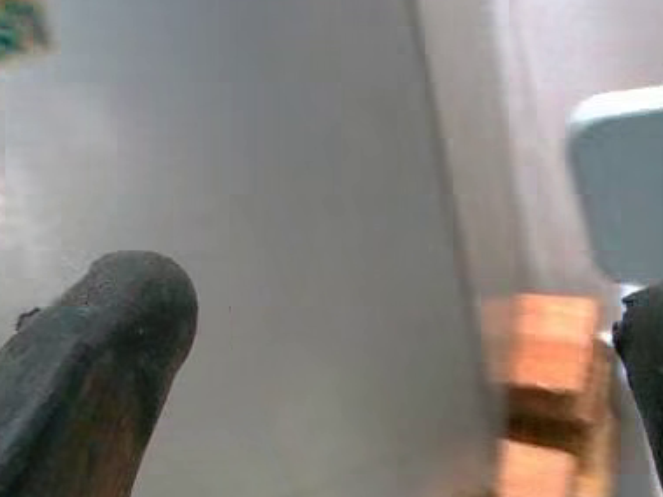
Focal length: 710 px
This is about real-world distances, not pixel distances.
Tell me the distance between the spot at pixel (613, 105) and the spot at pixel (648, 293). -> 0.500 metres
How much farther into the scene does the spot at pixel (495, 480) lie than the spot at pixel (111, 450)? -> 0.713 metres
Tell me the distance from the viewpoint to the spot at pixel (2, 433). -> 0.061 metres
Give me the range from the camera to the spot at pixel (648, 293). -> 0.097 metres
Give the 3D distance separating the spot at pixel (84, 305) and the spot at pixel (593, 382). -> 0.911 metres
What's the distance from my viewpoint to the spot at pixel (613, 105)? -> 0.549 metres
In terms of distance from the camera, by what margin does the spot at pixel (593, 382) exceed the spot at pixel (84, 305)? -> 0.817 metres
